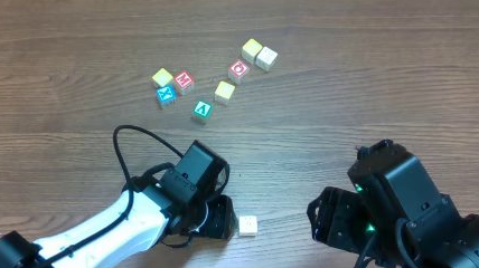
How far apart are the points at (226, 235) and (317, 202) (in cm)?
17.3
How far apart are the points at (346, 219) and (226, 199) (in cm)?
23.7
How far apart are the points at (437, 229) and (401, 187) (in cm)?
5.4
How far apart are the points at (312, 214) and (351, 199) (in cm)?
8.4
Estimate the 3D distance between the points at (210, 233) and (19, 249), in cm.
37.4
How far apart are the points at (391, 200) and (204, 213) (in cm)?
33.3
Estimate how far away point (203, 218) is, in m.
0.752
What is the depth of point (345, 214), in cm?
57.4
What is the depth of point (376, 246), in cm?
53.1
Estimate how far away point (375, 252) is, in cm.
54.0
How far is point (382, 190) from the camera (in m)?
0.469
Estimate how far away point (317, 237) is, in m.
0.596
